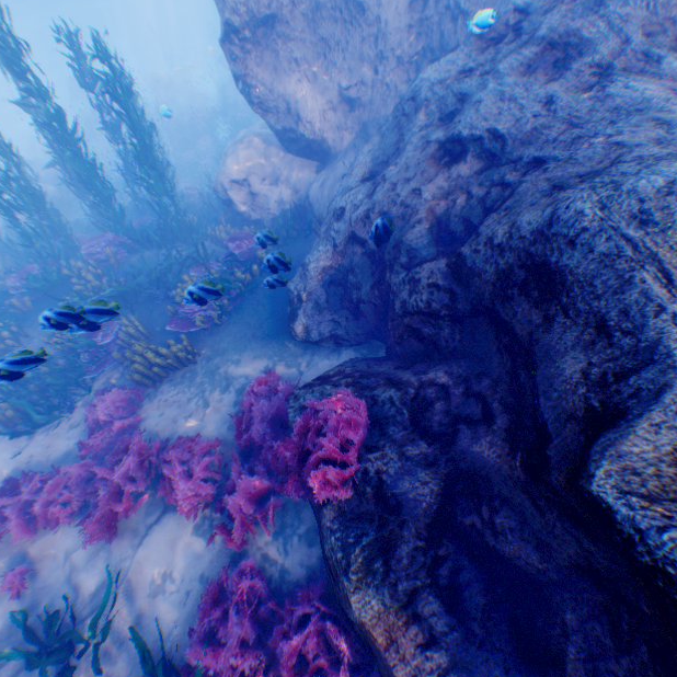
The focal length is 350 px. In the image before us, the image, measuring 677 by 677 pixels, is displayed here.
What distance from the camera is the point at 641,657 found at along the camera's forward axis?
254 cm

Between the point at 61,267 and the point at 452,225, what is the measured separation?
1144cm

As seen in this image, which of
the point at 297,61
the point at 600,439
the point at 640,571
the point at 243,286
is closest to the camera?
the point at 640,571

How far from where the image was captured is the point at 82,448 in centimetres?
711

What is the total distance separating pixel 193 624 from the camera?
4.66 m

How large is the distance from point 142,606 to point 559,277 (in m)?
6.78

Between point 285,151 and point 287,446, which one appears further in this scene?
point 285,151

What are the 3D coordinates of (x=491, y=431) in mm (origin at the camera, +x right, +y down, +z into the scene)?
(1693, 1027, 3886)

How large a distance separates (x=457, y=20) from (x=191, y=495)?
11.8 metres

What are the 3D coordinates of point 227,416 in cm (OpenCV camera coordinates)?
(-204, 144, 641)

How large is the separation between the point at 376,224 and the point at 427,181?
58.4 inches

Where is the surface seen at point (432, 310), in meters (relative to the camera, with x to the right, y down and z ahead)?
(1.30, -0.39, 4.89)

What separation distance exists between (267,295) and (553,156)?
6264 mm

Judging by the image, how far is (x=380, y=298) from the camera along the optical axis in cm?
625

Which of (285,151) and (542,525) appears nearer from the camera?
(542,525)

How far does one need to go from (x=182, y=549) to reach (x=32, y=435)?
5.43 m

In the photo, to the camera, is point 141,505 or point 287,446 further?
point 141,505

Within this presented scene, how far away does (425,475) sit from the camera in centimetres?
403

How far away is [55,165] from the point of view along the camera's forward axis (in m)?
13.0

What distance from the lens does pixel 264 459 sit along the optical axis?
17.3ft

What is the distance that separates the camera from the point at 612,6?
16.8ft

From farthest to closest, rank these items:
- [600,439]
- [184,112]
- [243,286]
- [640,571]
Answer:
[184,112] → [243,286] → [600,439] → [640,571]

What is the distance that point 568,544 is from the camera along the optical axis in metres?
3.10
